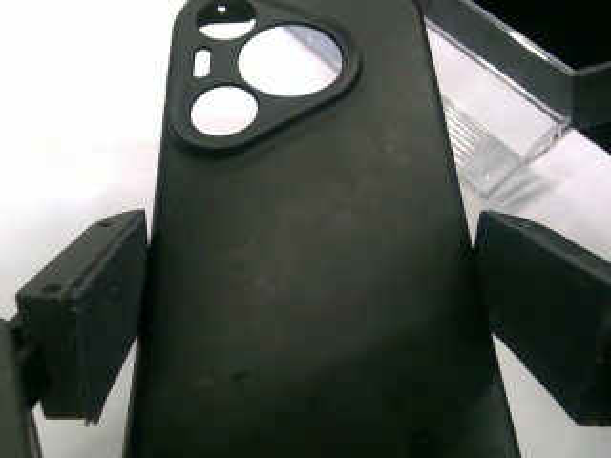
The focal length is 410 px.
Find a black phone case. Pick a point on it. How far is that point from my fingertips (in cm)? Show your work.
Where the fingertips would meet: at (304, 252), depth: about 11.2 cm
Black phone case: at (316, 352), depth: about 8.5 cm
Ahead = object depth - fingertip depth = 8.5 - 11.2 = -2.7 cm
Right of the fingertips: about 0.0 cm
Down from the fingertips: about 1.9 cm
Total distance = sqrt(ahead^2 + right^2 + down^2) = sqrt((-2.7)^2 + 0.0^2 + 1.9^2) = 3.3 cm
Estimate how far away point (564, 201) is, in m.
0.324
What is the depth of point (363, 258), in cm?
9.2
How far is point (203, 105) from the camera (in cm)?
26.6
